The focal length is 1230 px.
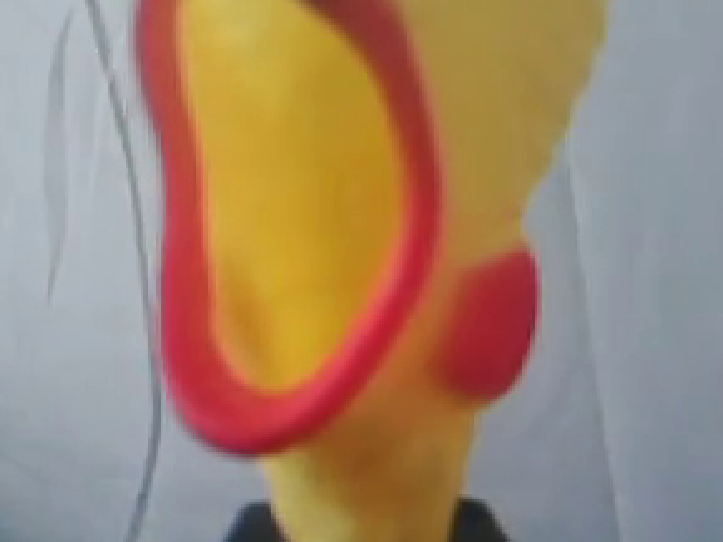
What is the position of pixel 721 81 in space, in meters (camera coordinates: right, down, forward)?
(0.101, -0.053, 0.345)

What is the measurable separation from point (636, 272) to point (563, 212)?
31 millimetres

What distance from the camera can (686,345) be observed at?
39.9 cm

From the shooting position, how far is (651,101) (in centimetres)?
35.7

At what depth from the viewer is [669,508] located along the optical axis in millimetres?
434

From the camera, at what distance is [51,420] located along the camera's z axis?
0.569m

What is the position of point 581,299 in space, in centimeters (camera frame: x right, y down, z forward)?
(7.2, 0.9, 40.3)

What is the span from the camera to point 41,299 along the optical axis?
51.8cm

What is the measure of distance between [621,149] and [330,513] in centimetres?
29.3

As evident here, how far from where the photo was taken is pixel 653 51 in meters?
0.348

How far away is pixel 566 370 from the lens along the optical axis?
1.373 ft

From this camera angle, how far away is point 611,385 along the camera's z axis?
0.415 metres

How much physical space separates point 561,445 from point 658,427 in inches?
1.45

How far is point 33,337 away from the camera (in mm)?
537

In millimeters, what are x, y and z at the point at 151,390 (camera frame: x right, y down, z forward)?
(-89, 51, 528)
